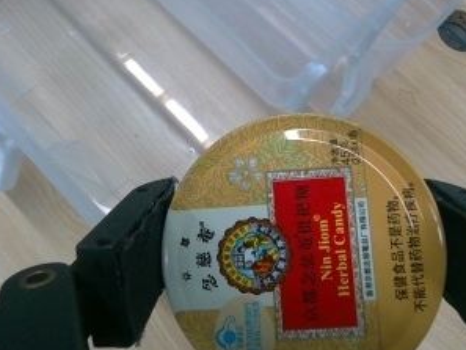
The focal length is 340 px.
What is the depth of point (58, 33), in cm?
31.1
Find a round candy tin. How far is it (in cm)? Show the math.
Position in the image: (305, 259)
Endpoints: (163, 240), (443, 240)
Size in the image = 443 - 163 = 280 px
Actual size ≈ 6.0 cm
Distance from the camera = focal length * actual size / size in the image = 340 * 6.0 / 280 = 7.3 cm
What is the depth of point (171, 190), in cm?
8.7
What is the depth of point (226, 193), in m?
0.074
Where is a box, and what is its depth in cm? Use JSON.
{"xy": [99, 79], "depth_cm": 30.3}
